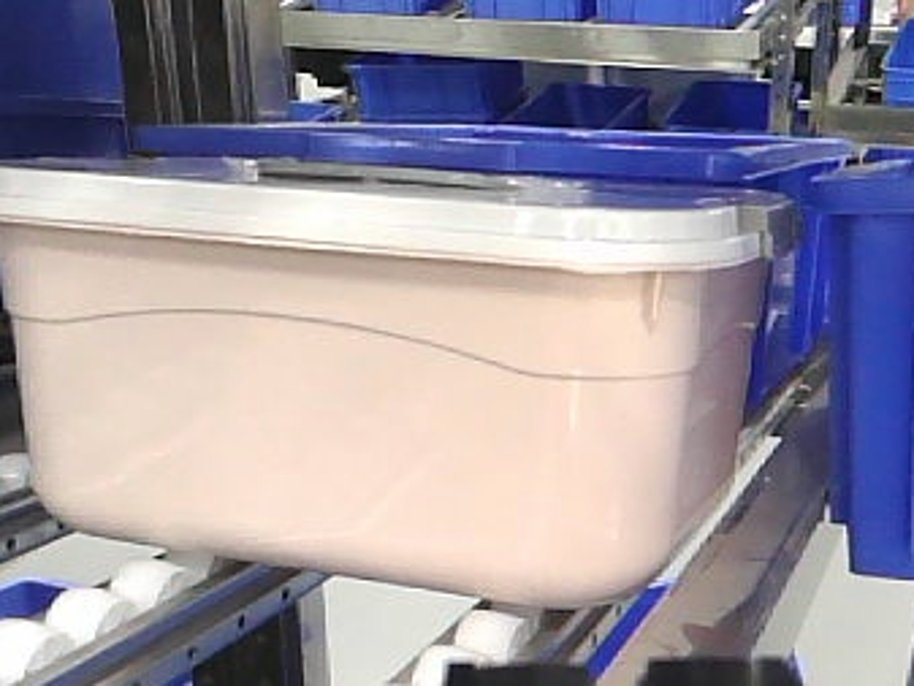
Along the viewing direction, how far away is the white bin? Around 47.4 cm.
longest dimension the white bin Roughly 28.6 cm.
